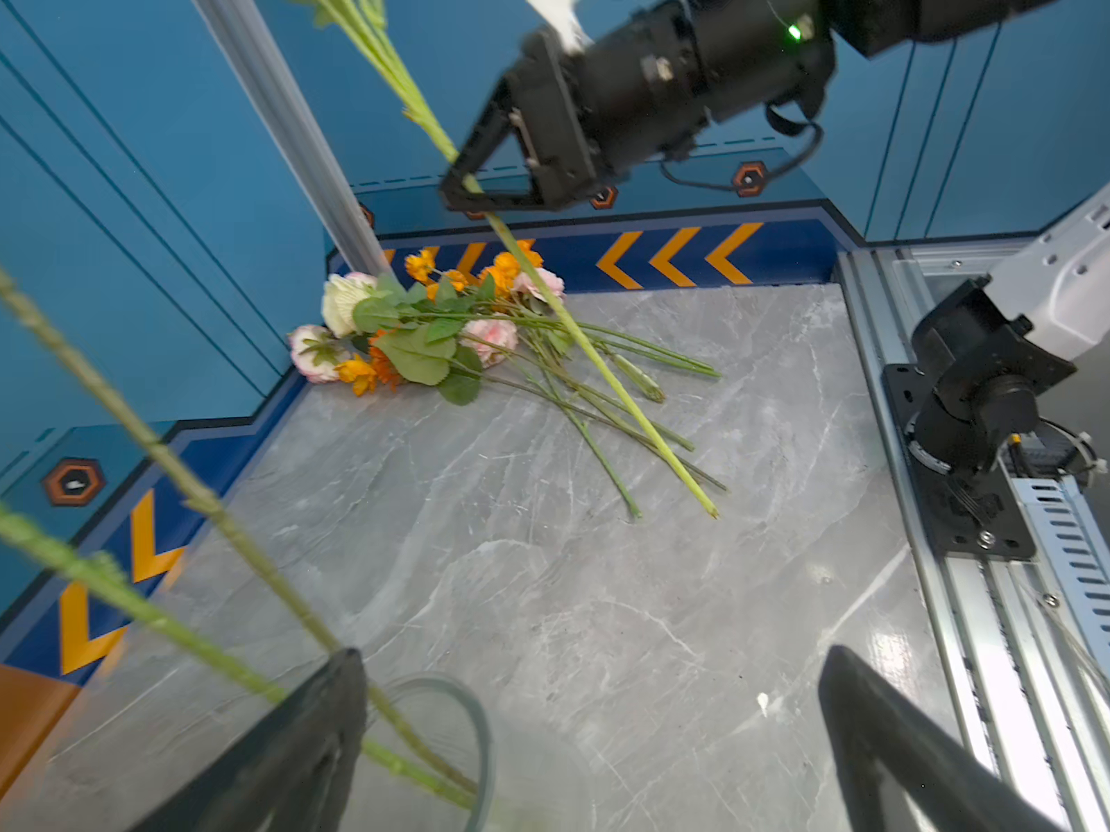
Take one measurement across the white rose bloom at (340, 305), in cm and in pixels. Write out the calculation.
Real size ≈ 8.0 cm
Edges: (329, 328), (357, 272)
Size in pixels = √((357 - 329)² + (328 - 272)²) = 63 px
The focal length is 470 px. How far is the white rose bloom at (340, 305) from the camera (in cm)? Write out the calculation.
Depth = focal length · real size / size in pixels = 470 · 8.0 / 63 = 59.7 cm
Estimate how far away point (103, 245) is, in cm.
46.3
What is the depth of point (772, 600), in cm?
37.7
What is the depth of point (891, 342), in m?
0.53
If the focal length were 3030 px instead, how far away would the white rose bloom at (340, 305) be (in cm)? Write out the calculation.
Depth = focal length · real size / size in pixels = 3030 · 8.0 / 63 = 384.8 cm
